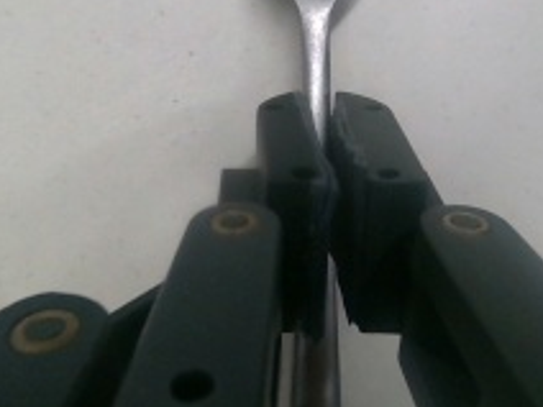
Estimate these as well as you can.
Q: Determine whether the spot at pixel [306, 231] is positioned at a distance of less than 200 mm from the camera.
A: Yes.
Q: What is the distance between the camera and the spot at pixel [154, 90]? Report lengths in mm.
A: Roughly 111 mm.
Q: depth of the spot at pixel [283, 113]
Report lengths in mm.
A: Roughly 99 mm.
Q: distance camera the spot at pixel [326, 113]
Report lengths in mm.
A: Roughly 104 mm.
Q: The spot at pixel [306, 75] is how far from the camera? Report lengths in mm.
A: Roughly 109 mm.
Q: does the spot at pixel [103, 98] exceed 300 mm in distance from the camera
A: No.
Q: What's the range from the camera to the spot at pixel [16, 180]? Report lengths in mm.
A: Roughly 108 mm.
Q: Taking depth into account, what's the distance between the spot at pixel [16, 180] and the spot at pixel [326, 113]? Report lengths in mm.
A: Roughly 61 mm.
